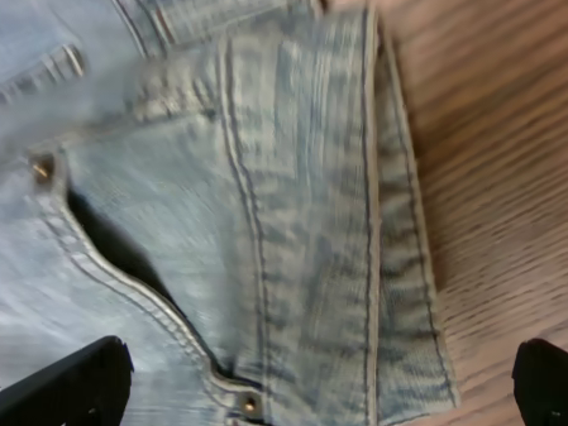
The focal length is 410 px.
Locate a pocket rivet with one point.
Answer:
[247, 398]

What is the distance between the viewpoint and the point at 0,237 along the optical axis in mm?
192

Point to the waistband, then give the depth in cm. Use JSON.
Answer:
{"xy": [180, 12], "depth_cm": 14.9}

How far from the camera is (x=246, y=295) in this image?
6.54 inches

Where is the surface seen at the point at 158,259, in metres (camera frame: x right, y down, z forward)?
(-0.052, 0.019, 0.177)

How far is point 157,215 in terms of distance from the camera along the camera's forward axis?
0.170 m

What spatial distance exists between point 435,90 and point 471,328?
9.7 centimetres

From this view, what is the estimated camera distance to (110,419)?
0.092 m

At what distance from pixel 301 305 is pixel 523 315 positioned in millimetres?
89

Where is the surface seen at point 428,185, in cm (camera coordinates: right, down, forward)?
(5.4, -1.0, 14.9)

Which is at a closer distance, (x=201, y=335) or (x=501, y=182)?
(x=501, y=182)

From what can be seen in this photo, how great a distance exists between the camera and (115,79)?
161 mm

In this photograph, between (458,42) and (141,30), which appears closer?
(458,42)

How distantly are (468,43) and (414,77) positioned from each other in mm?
20

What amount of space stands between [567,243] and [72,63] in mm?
200

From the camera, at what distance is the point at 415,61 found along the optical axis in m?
0.137

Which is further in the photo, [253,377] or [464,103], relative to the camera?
[253,377]

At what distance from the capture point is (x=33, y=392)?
6.9 cm

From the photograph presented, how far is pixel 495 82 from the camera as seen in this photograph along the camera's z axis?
0.132 metres
